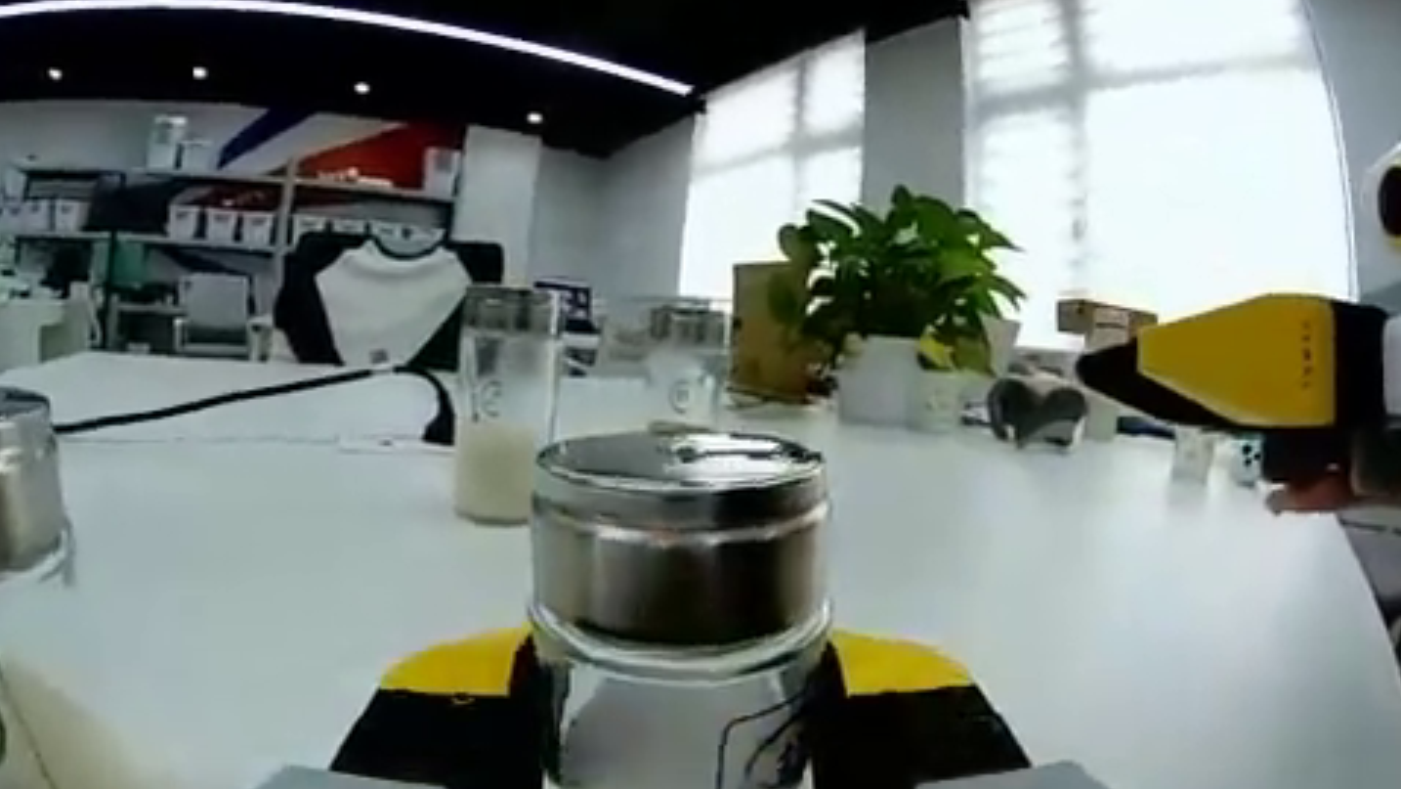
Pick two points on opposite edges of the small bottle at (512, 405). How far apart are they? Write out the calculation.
Real size ≈ 4.9 cm
Edges: (460, 402), (554, 408)
Size in pixels = √((554 − 460)² + (408 − 402)²) = 94 px
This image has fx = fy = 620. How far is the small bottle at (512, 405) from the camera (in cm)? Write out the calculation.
Distance = focal length × real size ÷ size in pixels = 620 × 4.9 ÷ 94 = 32.3 cm
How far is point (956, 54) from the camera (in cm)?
246.4
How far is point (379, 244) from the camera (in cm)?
112.5
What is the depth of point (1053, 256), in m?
2.136
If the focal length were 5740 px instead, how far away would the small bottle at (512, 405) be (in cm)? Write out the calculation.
Distance = focal length × real size ÷ size in pixels = 5740 × 4.9 ÷ 94 = 299.2 cm
